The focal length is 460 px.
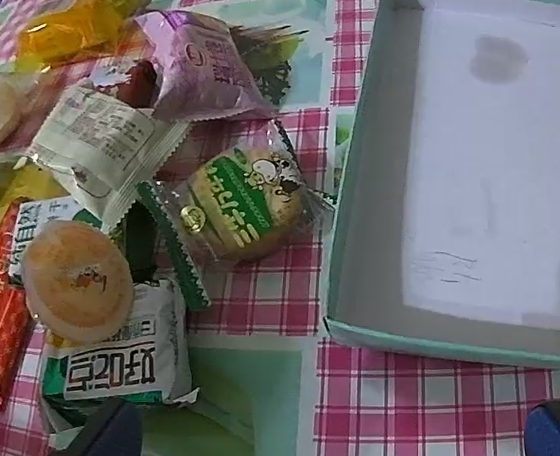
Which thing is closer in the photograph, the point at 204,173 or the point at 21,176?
the point at 204,173

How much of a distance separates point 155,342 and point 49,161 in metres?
0.11

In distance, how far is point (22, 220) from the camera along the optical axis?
0.20 meters

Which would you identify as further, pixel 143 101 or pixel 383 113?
pixel 143 101

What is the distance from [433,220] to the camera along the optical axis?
7.63 inches

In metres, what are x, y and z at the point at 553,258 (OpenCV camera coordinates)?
(0.116, 0.012, 0.172)

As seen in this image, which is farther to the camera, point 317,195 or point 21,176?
point 21,176

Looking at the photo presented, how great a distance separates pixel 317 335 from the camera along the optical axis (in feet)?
0.60

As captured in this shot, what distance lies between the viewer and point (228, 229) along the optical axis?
19.1cm

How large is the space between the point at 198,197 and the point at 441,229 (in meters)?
0.11

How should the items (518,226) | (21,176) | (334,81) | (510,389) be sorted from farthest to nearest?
(21,176)
(334,81)
(518,226)
(510,389)

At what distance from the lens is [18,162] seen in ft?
0.93

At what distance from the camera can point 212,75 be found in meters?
0.22

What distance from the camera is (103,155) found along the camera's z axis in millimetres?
203

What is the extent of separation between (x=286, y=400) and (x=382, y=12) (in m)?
0.21

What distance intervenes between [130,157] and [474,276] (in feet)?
0.53

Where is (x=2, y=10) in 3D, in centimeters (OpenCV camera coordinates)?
(-34.2, -26.7, 44.4)

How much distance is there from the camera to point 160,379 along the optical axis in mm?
159

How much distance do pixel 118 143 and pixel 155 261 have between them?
0.06 metres

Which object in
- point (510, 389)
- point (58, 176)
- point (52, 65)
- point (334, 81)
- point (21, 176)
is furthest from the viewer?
point (52, 65)

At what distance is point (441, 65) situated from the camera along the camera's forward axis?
0.24 meters

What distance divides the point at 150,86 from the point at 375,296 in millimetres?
190

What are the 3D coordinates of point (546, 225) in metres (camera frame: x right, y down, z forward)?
(0.117, -0.003, 0.181)
